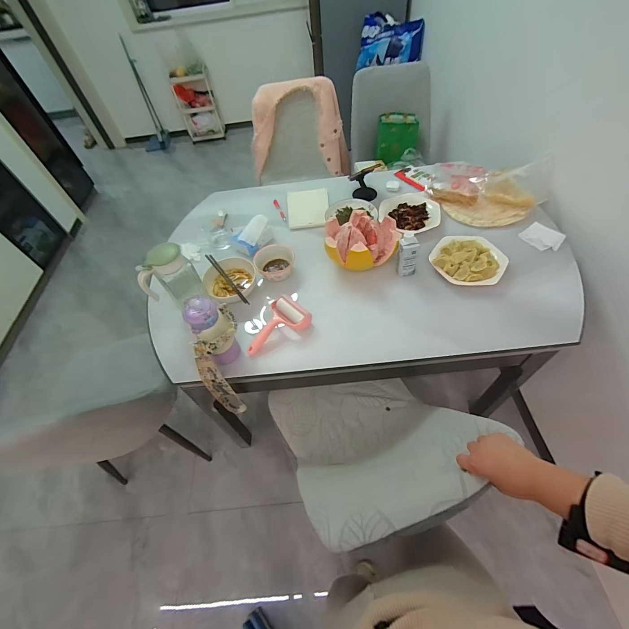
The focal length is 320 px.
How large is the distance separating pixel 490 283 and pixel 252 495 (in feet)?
3.82

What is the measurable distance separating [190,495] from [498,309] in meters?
1.31

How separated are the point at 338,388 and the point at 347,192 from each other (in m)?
0.72

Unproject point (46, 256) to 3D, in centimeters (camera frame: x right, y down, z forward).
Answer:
(-176.1, -38.2, 208.0)

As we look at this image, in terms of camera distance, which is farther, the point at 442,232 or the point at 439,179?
the point at 439,179

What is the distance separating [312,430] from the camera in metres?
0.97

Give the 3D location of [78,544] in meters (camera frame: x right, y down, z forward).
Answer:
(-0.882, 0.860, 1.182)

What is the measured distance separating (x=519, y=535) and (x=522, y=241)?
1012 millimetres

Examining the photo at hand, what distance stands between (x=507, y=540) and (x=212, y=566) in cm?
106.6

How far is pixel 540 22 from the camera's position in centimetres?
104.2

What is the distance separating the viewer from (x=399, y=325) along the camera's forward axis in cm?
93.8

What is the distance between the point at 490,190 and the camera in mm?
1017

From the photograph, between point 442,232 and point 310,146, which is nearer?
point 442,232

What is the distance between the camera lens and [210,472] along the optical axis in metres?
1.33

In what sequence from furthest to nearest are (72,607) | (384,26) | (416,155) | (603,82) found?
(384,26)
(416,155)
(72,607)
(603,82)

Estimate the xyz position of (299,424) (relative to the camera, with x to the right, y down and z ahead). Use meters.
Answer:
(-0.047, 0.346, 0.994)

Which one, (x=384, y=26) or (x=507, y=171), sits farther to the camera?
(x=384, y=26)

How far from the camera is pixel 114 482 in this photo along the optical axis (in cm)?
128.9

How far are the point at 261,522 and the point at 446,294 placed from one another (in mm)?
1081

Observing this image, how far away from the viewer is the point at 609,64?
85.1 centimetres

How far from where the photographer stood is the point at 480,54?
4.376ft

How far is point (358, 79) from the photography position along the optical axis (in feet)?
4.91

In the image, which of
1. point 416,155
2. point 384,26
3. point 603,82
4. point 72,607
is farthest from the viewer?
point 384,26
